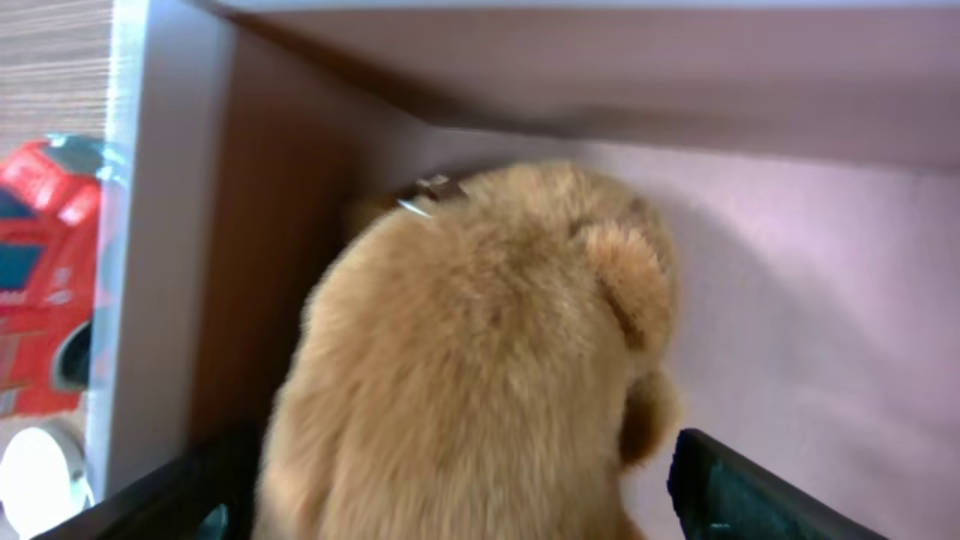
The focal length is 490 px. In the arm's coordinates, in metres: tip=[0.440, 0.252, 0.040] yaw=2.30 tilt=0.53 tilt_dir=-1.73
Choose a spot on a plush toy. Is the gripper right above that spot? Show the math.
Plush toy: at (477, 396)
Spot straight below the gripper: (474, 446)
Gap right in the image ≈ 0.009 m
Gap up in the image ≈ 0.016 m
Image right, in the arm's axes = (cos(yaw), sin(yaw)) = (cos(2.30), sin(2.30)) = (-0.666, 0.746)
Image up, in the arm's axes = (-sin(yaw), cos(yaw)) = (-0.746, -0.666)
Move = gap right × image right + gap up × image up = 0.009 × (-0.666, 0.746) + 0.016 × (-0.746, -0.666) = (-0.018, -0.004) m
Target = tip + move = (0.440, 0.252) + (-0.018, -0.004) = (0.422, 0.248) m
Distance to move = √((-0.018)² + (-0.004)²) = 0.018 m
Lined up (within 0.02 m)? 0.018 < 0.02, so yes
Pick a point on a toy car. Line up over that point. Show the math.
Toy car: at (57, 171)
Spot straight below the gripper: (474, 446)
Gap right in the image ≈ -0.149 m
Gap up in the image ≈ 0.064 m
Image right, in the arm's axes = (cos(yaw), sin(yaw)) = (cos(2.30), sin(2.30)) = (-0.666, 0.746)
Image up, in the arm's axes = (-sin(yaw), cos(yaw)) = (-0.746, -0.666)
Move = gap right × image right + gap up × image up = -0.149 × (-0.666, 0.746) + 0.064 × (-0.746, -0.666) = (0.051, -0.154) m
Target = tip + move = (0.440, 0.252) + (0.051, -0.154) = (0.491, 0.098) m
Distance to move = √(0.051² + (-0.154)²) = 0.162 m
Lined up before the move (within 0.02 m)? 0.162 ≥ 0.02, so no
